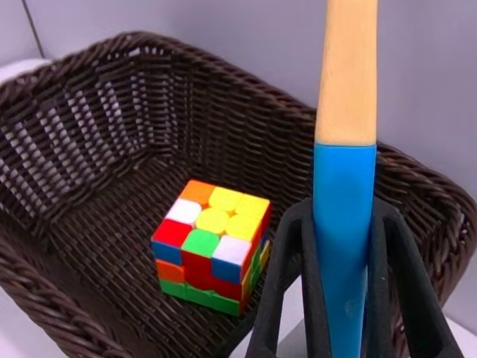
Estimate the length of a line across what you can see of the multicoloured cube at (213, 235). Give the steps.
True span ~ 7.8 cm
Edges: (192, 301), (229, 189)
Span in pixels = sqrt((229 - 192)**2 + (301 - 189)**2) = 118 px
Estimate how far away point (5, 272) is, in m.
0.22
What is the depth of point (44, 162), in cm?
33.5
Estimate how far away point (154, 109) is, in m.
0.38
